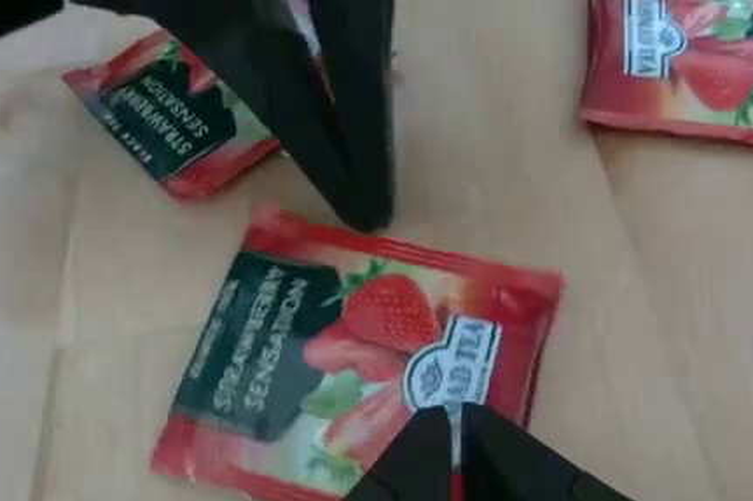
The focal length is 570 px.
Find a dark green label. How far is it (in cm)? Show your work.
Position in the image: (248, 377)
Edge pixels: (231, 428), (300, 266)
Size in pixels = √((300 − 231)² + (428 − 266)²) = 176 px
Physical size ≈ 4.0 cm
Depth = focal length × physical size / size in pixels = 570 × 4.0 / 176 = 13.0 cm
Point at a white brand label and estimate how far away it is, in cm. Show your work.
Position in the image: (654, 34)
Edge pixels: (624, 40), (685, 40)
Size in pixels = 685 − 624 = 61 px
Physical size ≈ 1.7 cm
Depth = focal length × physical size / size in pixels = 570 × 1.7 / 61 = 15.9 cm
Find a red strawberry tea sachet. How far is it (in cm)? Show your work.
Position in the image: (369, 329)
Edge pixels: (201, 332), (526, 418)
Size in pixels = √((526 − 201)² + (418 − 332)²) = 336 px
Physical size ≈ 7.5 cm
Depth = focal length × physical size / size in pixels = 570 × 7.5 / 336 = 12.7 cm
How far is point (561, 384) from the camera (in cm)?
12.4
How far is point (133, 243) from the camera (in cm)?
14.5
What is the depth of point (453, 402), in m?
0.118
